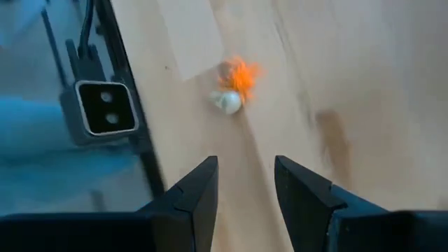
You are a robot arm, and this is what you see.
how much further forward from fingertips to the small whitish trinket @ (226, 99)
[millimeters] 61 millimeters
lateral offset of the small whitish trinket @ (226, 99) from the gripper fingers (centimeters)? left 1.2 centimeters
